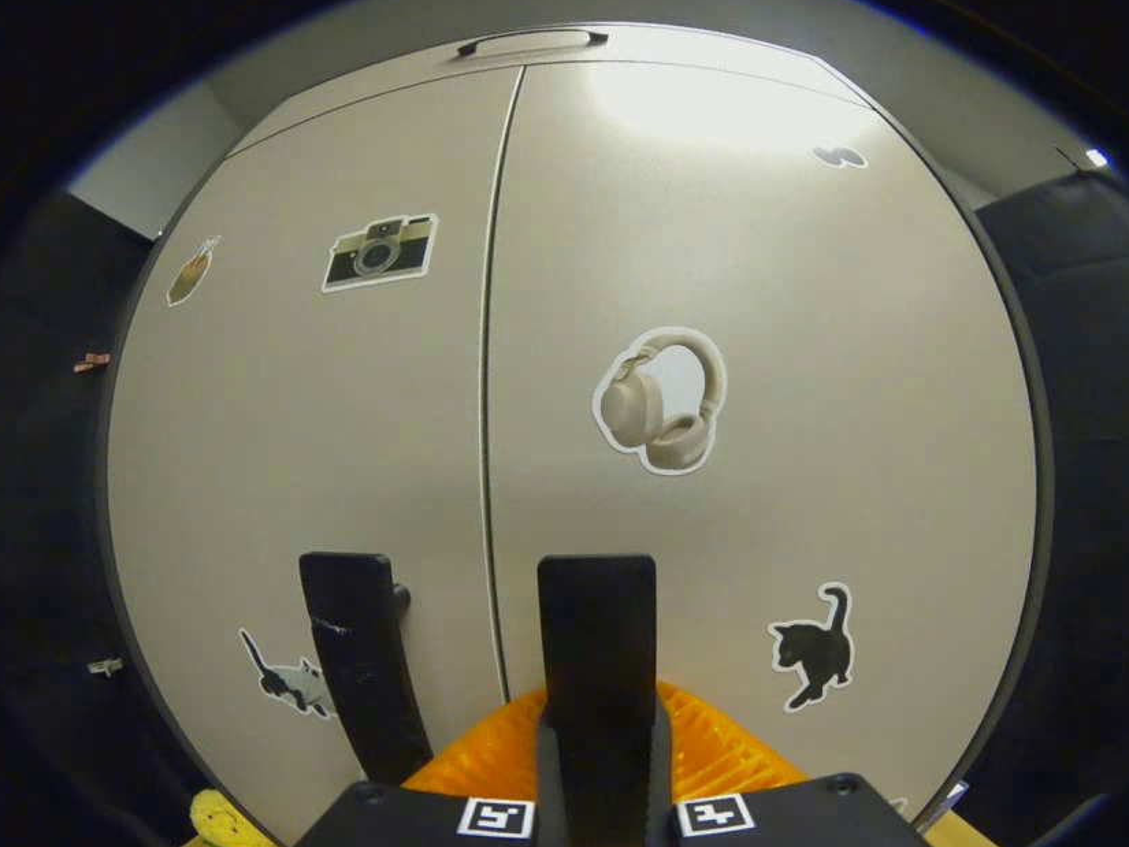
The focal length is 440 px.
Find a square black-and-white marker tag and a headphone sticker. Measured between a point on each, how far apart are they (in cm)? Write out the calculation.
Square black-and-white marker tag: pixel (515, 813), depth ≈ 6.0 cm
Headphone sticker: pixel (672, 439), depth ≈ 13.9 cm
Offset in the image plane ≈ 9.6 cm
Depth offset = 13.9 − 6.0 = 7.9 cm
Distance = √(offset in the image plane² + depth offset²) = √(9.6² + 7.9²) = 12.4 cm
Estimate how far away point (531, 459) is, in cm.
13.9
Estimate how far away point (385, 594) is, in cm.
10.2
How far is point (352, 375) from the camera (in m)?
0.138
